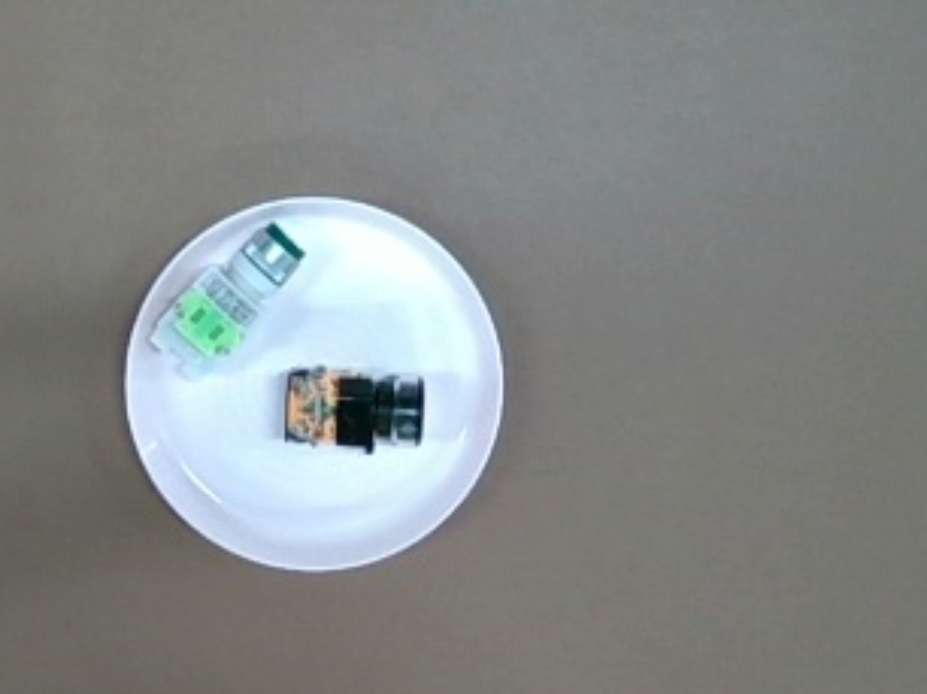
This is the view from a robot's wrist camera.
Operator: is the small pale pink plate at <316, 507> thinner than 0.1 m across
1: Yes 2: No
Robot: 2: No
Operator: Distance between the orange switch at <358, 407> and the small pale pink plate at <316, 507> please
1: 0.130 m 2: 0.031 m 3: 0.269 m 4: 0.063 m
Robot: 4: 0.063 m
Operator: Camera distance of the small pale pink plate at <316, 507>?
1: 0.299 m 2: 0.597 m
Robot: 2: 0.597 m
